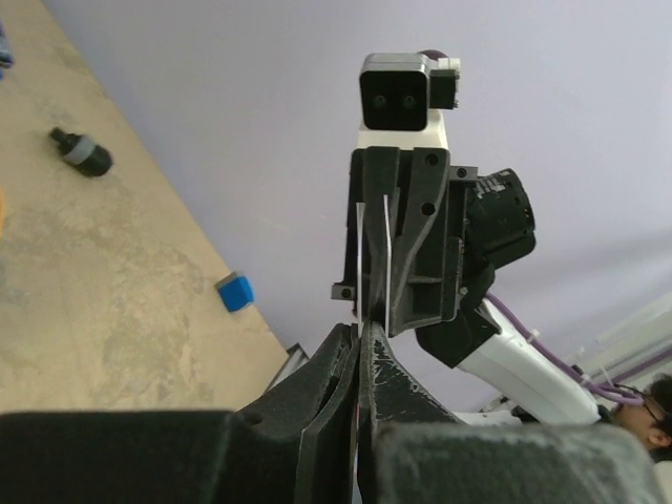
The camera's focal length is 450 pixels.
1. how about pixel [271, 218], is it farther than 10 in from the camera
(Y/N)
Y
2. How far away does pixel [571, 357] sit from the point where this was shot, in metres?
approximately 0.763 m
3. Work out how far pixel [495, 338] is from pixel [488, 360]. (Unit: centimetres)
approximately 2.5 cm
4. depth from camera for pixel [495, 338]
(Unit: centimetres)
approximately 37.9 cm
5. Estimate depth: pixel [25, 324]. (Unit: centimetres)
approximately 41.1 cm
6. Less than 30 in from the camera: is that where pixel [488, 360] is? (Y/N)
Y
